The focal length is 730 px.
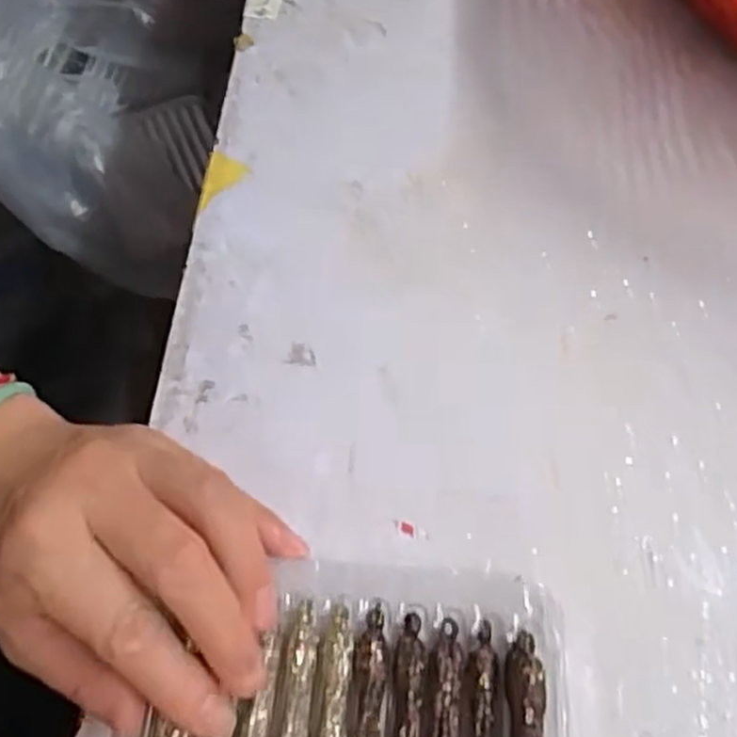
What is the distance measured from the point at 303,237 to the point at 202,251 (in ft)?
0.161

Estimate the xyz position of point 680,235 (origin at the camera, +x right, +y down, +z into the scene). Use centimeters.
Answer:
(15.2, -6.7, 35.0)

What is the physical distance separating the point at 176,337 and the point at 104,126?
468mm

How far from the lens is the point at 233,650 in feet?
0.859

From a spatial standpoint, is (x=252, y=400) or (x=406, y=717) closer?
(x=406, y=717)

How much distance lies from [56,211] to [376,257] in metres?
0.460

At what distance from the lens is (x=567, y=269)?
344mm

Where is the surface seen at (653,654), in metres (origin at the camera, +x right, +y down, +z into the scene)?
(0.103, 0.098, 0.296)

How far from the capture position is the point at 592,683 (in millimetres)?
292

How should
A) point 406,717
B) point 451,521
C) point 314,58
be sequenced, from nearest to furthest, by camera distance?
1. point 406,717
2. point 451,521
3. point 314,58

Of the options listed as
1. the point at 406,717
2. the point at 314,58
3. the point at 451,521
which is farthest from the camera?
the point at 314,58

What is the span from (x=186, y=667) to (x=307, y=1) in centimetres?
34.0

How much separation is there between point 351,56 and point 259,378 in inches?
7.58

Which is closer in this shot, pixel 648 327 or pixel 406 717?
pixel 406 717

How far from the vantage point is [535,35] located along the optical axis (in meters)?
0.384

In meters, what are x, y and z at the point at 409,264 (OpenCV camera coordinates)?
(0.020, -0.054, 0.350)

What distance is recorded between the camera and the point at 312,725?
0.285m

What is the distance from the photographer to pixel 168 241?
27.40 inches

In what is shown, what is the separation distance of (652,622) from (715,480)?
0.204 ft

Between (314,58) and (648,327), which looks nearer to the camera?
(648,327)

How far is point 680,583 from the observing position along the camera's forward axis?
0.303m

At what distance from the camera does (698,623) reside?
0.300 meters

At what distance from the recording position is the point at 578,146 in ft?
1.182
